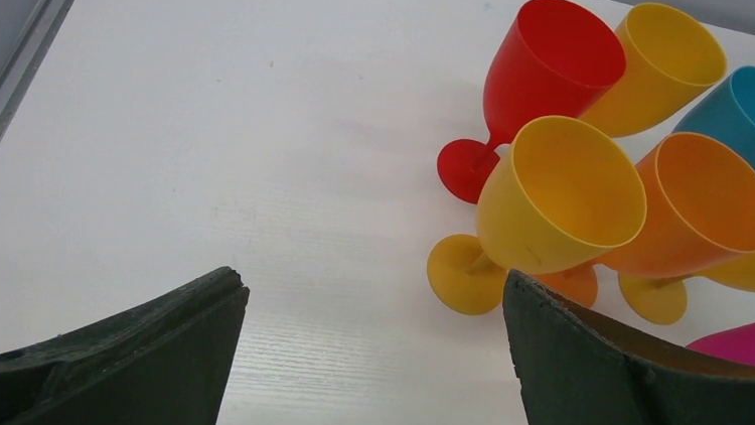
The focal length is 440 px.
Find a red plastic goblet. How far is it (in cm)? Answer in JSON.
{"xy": [553, 47], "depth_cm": 32.8}
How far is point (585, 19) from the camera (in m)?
0.31
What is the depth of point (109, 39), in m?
0.41
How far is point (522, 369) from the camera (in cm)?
12.6
